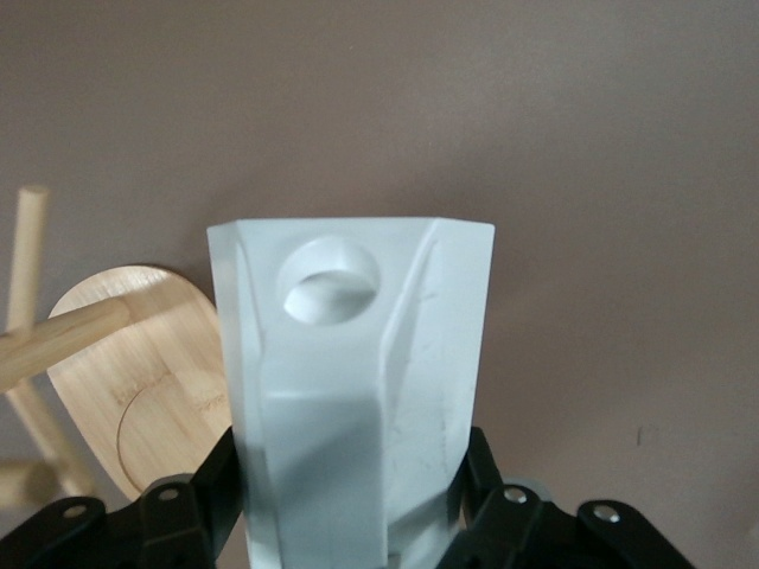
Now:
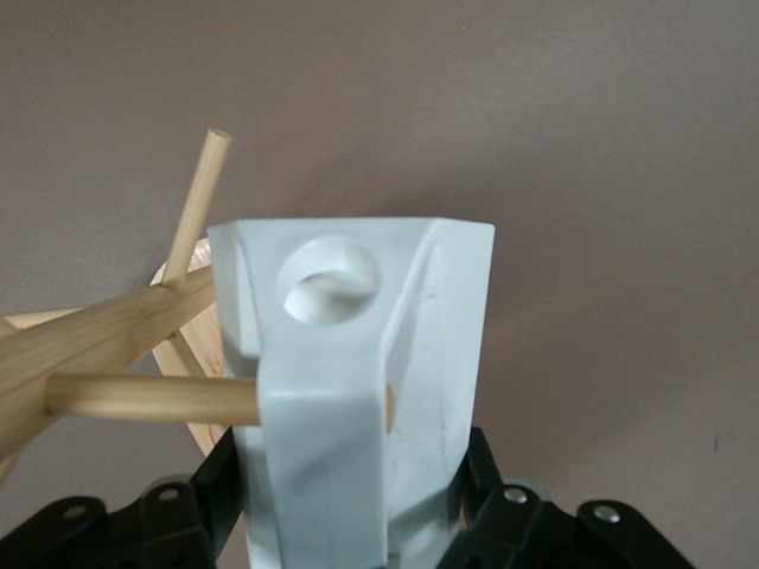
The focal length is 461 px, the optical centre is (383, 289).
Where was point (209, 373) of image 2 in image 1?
[113, 405]
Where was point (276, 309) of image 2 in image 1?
moved
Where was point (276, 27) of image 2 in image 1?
[158, 60]
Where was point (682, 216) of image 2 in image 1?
[587, 218]
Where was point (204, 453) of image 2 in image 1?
[116, 484]
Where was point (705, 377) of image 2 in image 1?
[622, 374]
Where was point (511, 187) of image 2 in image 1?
[411, 202]
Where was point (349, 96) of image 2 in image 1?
[238, 123]
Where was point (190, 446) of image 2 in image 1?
[103, 478]
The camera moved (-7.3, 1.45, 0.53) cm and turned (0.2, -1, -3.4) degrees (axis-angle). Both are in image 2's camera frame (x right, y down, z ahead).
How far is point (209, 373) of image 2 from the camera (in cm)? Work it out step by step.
Match in image 1: (113, 405)
Lens distortion: small
Without the rotation = (113, 405) rotated by (-0.2, 1, 3.4) degrees = (117, 390)
Parallax in x = 117 − 209 = -92 px
Pixels from centre = 117 − 383 = -266 px
Depth = (focal length × move right − pixels from centre × move ahead) ÷ parallax = (461 × (-7.3) − (-266) × 0.53) ÷ (-92) = (-3365.3 − (-140.98)) ÷ (-92) = -3224.32 ÷ (-92) = 35.0 cm
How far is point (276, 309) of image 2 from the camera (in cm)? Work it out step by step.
Match in image 1: it moved, so can't triangulate
Depth by eye ≈ 10.0 cm
